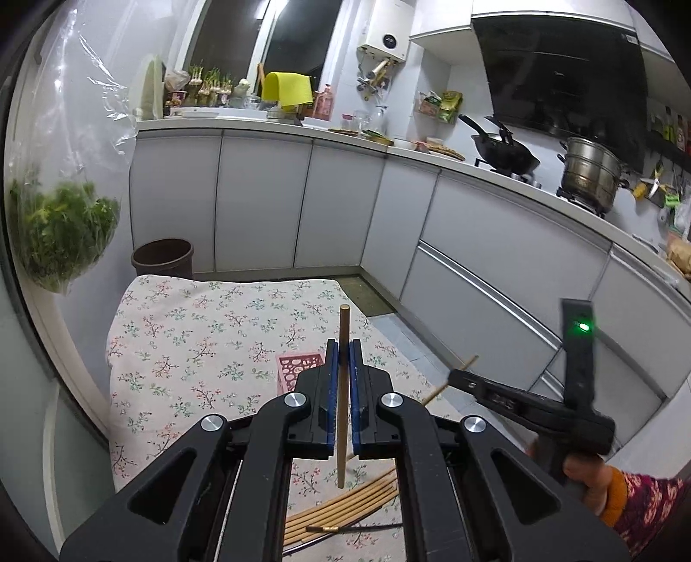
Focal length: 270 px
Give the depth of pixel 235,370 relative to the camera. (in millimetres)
445 millimetres, roughly.
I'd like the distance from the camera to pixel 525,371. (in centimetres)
Roughly 69 centimetres from the viewpoint.
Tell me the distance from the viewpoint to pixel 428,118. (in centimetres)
142 centimetres from the camera.
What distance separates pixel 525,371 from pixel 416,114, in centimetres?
Around 152 centimetres.
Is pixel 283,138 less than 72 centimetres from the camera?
no
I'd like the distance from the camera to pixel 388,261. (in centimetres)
130 centimetres.
